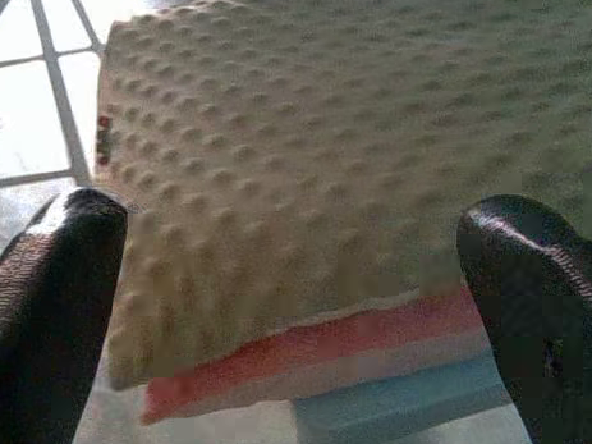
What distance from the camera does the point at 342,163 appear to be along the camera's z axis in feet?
0.820

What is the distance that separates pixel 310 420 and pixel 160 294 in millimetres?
120

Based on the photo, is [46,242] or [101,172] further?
[101,172]

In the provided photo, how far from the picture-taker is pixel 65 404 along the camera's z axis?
0.073 meters

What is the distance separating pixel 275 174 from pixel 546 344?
18.0cm

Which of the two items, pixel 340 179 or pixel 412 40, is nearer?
pixel 340 179

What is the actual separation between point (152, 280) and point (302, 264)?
66mm

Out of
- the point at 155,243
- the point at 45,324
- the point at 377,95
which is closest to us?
the point at 45,324

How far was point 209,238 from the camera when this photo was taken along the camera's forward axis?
0.230m

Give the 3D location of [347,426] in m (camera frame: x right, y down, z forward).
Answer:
(0.028, 0.113, 0.297)

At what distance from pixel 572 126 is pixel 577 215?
0.052 meters

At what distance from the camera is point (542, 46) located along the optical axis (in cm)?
30.1

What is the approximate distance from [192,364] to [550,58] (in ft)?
0.814

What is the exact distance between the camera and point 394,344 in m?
0.244

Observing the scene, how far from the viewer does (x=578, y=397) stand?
0.071 metres

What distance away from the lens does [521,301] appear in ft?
0.278

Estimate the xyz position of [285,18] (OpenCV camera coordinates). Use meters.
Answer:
(-0.007, -0.136, 0.344)

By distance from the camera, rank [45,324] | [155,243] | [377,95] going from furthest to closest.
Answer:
[377,95], [155,243], [45,324]

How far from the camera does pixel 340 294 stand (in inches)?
8.84

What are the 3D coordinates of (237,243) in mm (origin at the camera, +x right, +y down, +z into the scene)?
(-26, 9, 227)

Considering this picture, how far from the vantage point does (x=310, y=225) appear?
0.754 ft

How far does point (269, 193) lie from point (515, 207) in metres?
0.155
